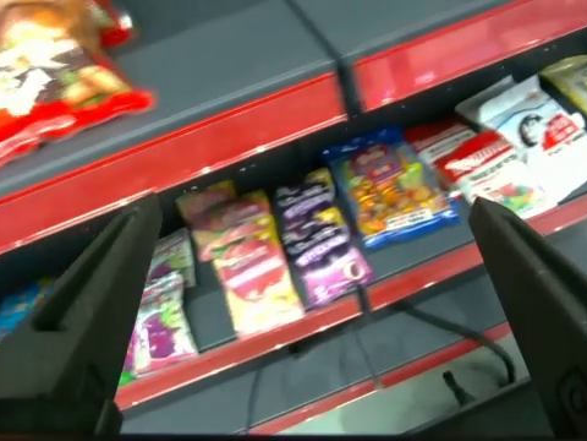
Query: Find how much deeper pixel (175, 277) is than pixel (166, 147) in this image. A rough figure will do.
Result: 37 cm
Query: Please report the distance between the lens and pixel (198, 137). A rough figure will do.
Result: 31 cm
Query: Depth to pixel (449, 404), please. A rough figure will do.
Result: 97 cm
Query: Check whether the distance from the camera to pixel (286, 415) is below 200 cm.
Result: Yes
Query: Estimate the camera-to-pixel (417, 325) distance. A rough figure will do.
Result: 99 cm
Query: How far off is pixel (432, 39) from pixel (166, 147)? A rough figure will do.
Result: 23 cm
